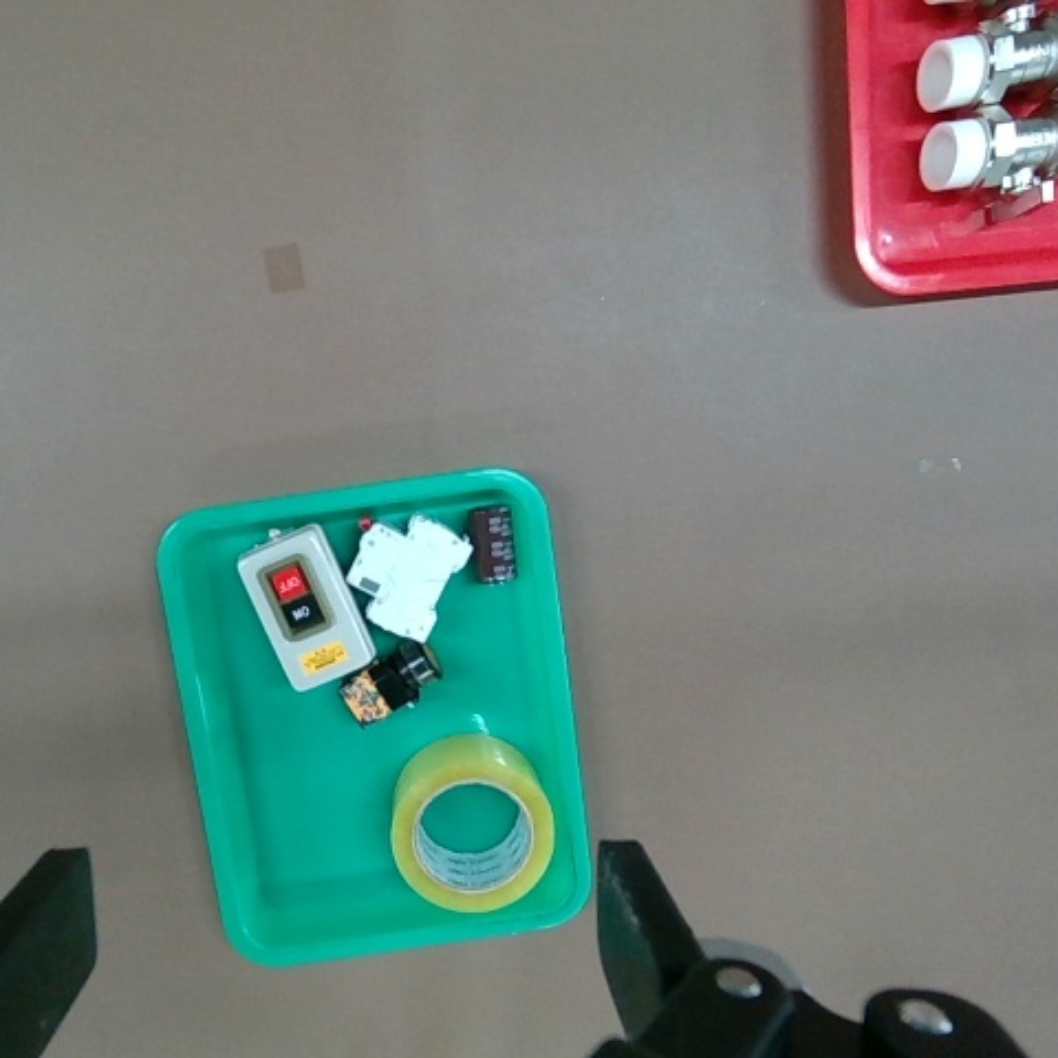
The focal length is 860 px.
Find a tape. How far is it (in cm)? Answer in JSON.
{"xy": [468, 757], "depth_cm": 56.9}
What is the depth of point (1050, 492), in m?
0.59
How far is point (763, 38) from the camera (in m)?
0.54
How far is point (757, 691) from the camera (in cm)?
60.5
